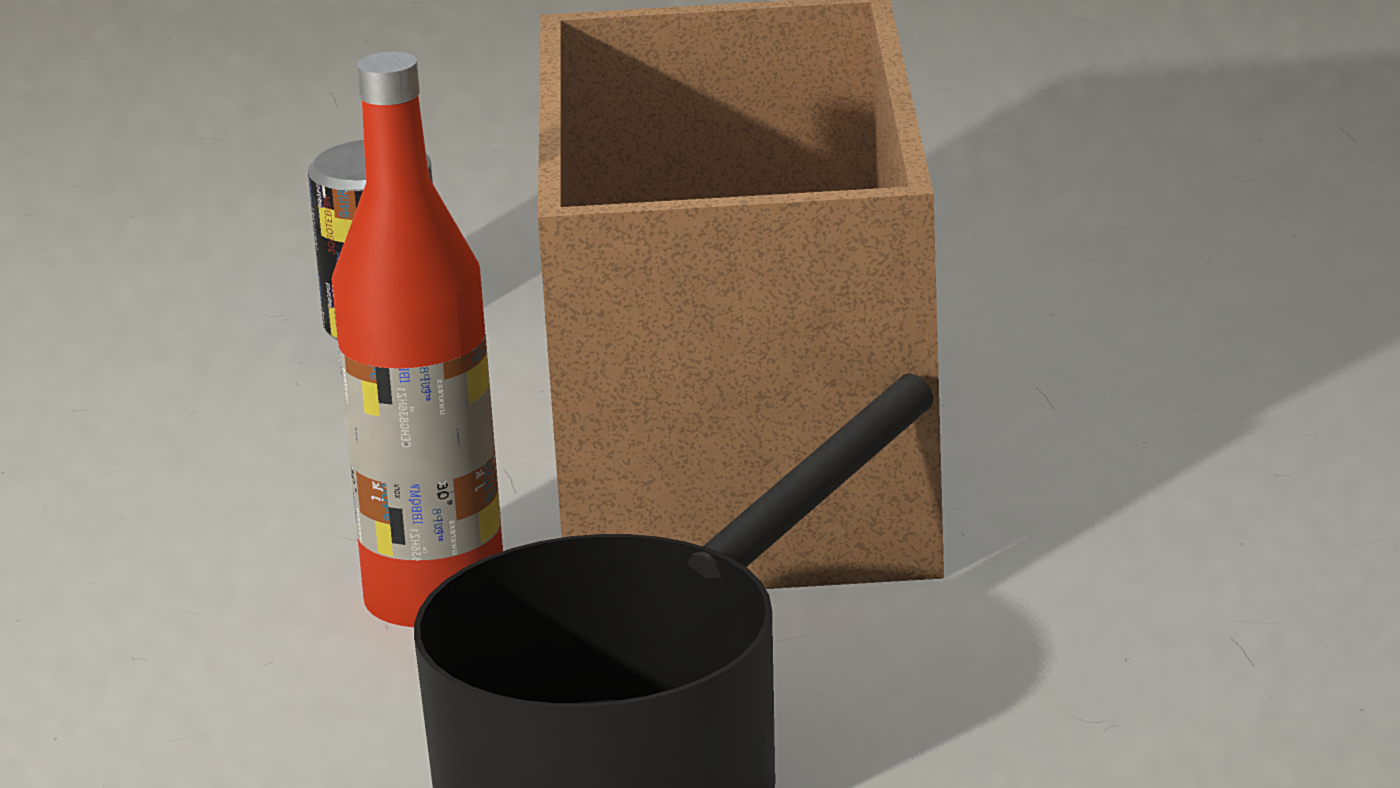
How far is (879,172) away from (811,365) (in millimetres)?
263

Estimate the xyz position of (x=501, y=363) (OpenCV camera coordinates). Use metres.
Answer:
(-0.119, -0.018, 2.354)

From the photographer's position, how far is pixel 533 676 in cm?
195.9

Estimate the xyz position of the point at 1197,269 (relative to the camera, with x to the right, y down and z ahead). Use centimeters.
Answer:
(30.7, -7.7, 242.7)

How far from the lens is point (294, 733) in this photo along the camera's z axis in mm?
1968

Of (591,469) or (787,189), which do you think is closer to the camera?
(591,469)

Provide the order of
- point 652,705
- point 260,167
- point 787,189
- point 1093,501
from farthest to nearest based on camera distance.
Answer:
point 260,167 > point 787,189 > point 1093,501 > point 652,705

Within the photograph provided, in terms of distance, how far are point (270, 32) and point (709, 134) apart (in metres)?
0.708

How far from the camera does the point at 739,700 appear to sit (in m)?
1.827

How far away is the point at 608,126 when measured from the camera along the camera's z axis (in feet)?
7.463

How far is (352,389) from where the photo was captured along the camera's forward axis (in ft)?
6.622

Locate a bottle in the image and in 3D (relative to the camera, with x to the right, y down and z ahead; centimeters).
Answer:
(412, 364), at (-14.6, -1.5, 199.6)

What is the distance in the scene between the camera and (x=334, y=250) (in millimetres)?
2358

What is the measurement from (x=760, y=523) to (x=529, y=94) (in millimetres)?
878

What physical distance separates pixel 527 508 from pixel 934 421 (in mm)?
262

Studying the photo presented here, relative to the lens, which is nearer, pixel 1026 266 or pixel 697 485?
pixel 697 485

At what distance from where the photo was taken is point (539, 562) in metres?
1.938

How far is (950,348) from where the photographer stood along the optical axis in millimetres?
2341
